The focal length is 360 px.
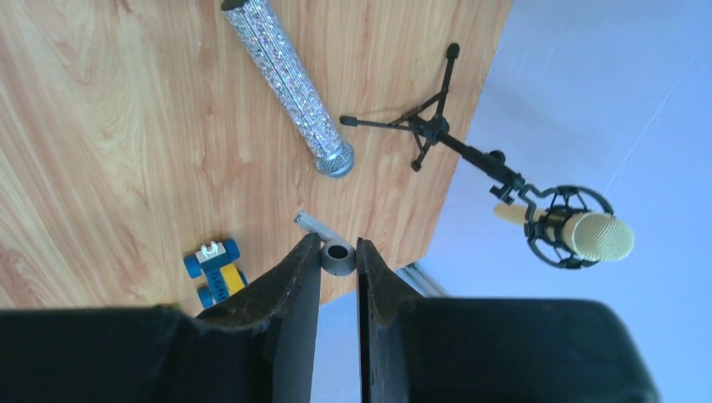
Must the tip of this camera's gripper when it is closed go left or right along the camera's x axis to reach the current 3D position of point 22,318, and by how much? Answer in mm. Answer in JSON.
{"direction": "left", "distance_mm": 25}

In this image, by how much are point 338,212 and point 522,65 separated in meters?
0.35

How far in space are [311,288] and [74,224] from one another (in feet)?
1.12

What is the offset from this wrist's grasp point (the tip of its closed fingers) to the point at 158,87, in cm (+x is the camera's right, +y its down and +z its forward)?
(-16.5, -11.7, 16.6)

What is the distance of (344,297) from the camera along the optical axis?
2.536 feet

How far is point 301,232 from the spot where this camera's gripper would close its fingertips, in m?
0.39

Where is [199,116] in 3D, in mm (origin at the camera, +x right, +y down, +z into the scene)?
(-149, -81, 350)

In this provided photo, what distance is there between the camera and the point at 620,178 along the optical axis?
0.47 meters

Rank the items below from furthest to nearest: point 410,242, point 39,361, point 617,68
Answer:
point 410,242 → point 617,68 → point 39,361

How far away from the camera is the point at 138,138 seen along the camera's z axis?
12.95 inches

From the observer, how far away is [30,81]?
0.26 m

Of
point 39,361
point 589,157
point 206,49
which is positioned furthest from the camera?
point 589,157

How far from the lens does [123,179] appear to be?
1.117 feet

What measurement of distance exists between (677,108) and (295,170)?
0.45m

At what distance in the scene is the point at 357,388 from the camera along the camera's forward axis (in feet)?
2.05

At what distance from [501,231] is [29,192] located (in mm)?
642

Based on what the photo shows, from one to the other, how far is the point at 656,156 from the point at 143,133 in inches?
22.55

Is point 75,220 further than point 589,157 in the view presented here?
No

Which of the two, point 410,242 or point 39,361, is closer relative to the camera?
point 39,361

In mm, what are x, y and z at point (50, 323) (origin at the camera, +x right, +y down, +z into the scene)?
(-28, 12, 34)

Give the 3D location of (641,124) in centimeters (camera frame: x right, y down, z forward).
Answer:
(35.5, -9.2, 43.9)

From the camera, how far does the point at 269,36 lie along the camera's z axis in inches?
12.15

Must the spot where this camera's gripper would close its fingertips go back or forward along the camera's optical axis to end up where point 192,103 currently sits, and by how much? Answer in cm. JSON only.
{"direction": "forward", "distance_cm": 19.1}

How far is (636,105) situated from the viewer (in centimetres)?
43.8

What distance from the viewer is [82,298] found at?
1.261 feet

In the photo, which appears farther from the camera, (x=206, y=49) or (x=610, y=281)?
(x=610, y=281)

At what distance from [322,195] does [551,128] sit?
1.144 feet
